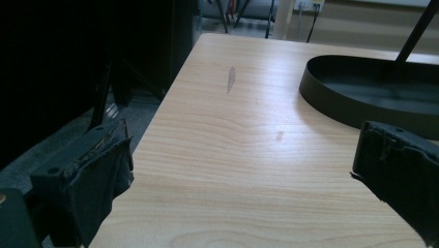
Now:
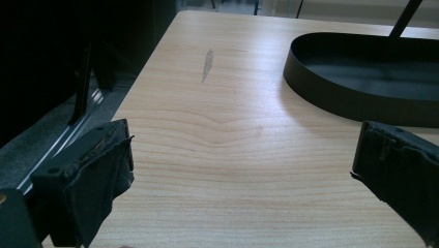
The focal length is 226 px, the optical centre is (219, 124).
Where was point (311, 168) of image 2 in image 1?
[327, 167]
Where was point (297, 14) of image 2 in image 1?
[307, 40]
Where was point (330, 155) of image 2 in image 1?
[344, 158]
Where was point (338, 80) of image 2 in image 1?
[349, 96]
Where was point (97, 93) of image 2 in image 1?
[113, 108]
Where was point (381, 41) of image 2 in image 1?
[389, 65]
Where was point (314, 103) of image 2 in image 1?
[328, 115]
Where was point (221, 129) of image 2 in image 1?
[246, 132]
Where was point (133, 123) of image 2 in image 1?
[169, 124]
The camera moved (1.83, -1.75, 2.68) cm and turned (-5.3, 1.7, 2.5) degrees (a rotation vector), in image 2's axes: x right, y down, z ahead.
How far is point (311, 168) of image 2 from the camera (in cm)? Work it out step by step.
Same point in image 1: (327, 167)
Lens distortion: small
Without the rotation = (327, 167) rotated by (5.3, -1.7, -2.5) degrees = (319, 141)
Disparity in y = 141 - 168 = -27 px
Pixels from centre = 141 - 124 = 17 px
Depth = (focal length × move down - pixels from centre × move ahead) / disparity = (226 × (-1.75) - 17 × 2.68) / (-27) = (-395.5 - 45.56) / (-27) = -441.06 / (-27) = 16.3 cm
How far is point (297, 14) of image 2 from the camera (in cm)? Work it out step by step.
Same point in image 1: (307, 40)
Lens distortion: small
Without the rotation = (307, 40) rotated by (5.3, -1.7, -2.5) degrees = (298, 13)
Disparity in x = 298 - 297 = 1 px, too small to triangulate
Depth ≈ 101.7 cm
